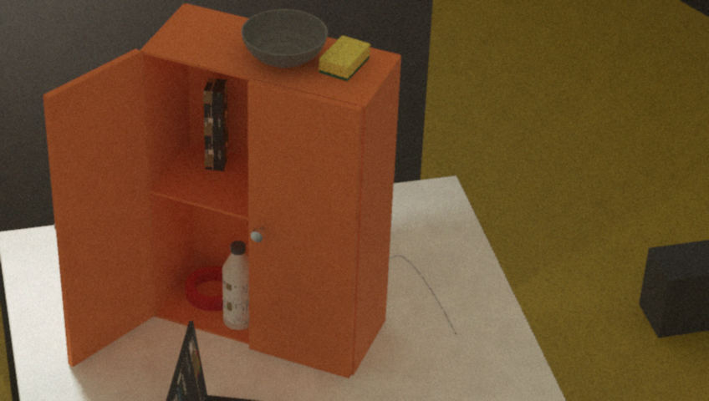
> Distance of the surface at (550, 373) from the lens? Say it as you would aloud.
Three hundred thirty-eight centimetres.
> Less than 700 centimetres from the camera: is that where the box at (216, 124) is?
Yes.
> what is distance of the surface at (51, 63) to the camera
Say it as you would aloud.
Three hundred eighty centimetres.
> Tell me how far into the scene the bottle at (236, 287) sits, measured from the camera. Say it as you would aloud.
Three hundred thirty-eight centimetres.
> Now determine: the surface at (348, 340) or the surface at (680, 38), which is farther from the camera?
The surface at (680, 38).
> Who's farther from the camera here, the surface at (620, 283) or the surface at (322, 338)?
The surface at (620, 283).
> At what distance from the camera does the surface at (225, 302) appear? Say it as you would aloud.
Three hundred forty-two centimetres.
